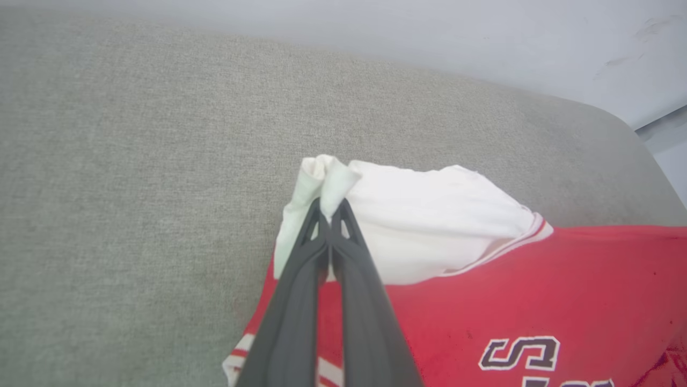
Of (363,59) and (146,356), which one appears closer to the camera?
(146,356)

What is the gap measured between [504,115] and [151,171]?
393 millimetres

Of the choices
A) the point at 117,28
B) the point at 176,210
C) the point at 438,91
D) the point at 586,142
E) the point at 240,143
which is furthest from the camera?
the point at 586,142

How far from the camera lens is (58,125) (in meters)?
0.181

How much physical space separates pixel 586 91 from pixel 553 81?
0.130m

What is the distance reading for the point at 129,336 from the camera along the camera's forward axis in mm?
139

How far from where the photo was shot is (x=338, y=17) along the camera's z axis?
16.99 inches

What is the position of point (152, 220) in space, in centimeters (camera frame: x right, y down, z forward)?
(-12.2, 2.4, 16.8)

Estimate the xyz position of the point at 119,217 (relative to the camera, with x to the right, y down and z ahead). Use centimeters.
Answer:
(-14.1, 2.2, 16.3)

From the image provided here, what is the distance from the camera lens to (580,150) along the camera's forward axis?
36.0cm

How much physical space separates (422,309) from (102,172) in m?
0.240

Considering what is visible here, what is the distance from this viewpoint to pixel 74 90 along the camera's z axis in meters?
0.197

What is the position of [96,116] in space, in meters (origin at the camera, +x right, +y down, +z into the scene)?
(-0.184, -0.050, 0.191)

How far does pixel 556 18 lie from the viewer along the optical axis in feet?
1.536

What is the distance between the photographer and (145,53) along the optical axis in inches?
9.25

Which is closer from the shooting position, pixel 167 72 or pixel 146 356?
pixel 146 356

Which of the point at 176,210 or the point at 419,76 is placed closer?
the point at 176,210

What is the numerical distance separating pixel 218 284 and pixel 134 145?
0.119 meters

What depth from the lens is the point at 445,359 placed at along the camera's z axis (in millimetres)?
177

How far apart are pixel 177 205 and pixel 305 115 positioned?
12.9 cm

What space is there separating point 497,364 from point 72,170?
12.76 inches

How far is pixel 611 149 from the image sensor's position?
399 millimetres

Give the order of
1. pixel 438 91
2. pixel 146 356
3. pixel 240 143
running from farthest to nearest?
pixel 438 91 > pixel 240 143 > pixel 146 356
